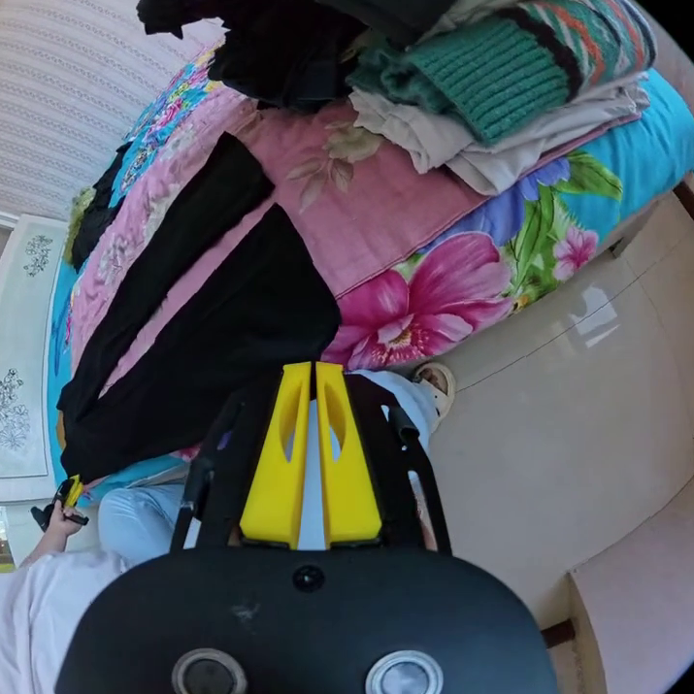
The picture puts the spot at pixel 148,395 at a depth of 15 inches.
Between the spot at pixel 389,291 and the spot at pixel 211,231, the more distant from the lens is the spot at pixel 211,231.
In camera coordinates, the spot at pixel 234,127 has a depth of 17 inches.
